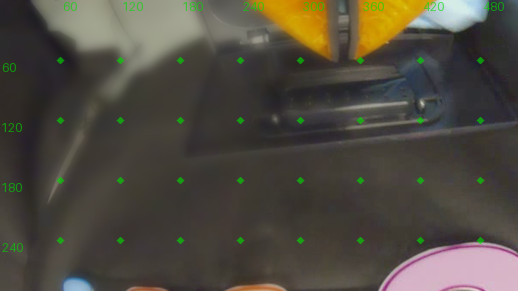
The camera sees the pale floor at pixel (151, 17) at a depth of 120.5 cm.
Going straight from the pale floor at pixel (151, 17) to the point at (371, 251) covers 143.6 cm.
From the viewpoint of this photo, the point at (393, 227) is 34.2 cm away.
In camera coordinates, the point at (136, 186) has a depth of 56.9 cm.
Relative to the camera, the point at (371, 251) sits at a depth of 33.0 cm.
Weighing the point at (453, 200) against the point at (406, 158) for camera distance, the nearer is the point at (453, 200).
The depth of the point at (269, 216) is 42.1 cm.
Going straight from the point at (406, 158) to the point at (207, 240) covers 35.8 cm.
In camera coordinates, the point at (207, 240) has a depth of 42.3 cm.
